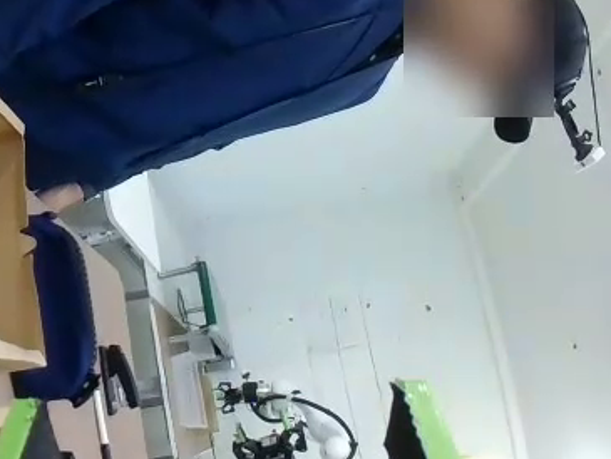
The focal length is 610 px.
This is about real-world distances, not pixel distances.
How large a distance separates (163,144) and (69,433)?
412mm

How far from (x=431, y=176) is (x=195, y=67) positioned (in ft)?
10.782

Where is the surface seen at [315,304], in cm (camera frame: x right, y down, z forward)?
(6.5, 44.8, 365.0)

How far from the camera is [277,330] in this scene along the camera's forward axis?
11.743ft

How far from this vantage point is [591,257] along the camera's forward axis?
8.405 feet

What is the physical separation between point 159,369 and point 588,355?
1.970 meters

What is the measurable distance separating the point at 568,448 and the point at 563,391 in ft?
0.984

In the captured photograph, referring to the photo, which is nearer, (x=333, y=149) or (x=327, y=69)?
(x=327, y=69)

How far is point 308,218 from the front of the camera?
386.8 cm

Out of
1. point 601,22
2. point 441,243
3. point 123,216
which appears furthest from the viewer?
point 441,243

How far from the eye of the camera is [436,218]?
12.835 feet

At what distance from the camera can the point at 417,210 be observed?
3.928 m

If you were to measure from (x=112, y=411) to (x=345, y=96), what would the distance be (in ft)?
2.026

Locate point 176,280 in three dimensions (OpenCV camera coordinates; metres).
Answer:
(-0.490, 0.196, 2.276)

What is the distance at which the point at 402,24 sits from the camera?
817 millimetres

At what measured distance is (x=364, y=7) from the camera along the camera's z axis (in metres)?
0.739

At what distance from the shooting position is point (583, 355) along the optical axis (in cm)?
266.9

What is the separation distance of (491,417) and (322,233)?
1552 mm

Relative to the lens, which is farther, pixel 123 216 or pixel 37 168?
pixel 123 216

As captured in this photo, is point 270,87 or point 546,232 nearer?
point 270,87

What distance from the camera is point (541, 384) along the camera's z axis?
3.087 m

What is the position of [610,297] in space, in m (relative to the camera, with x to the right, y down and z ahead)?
(1.348, 0.287, 2.436)

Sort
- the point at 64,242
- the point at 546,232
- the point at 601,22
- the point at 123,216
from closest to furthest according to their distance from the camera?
1. the point at 64,242
2. the point at 123,216
3. the point at 601,22
4. the point at 546,232
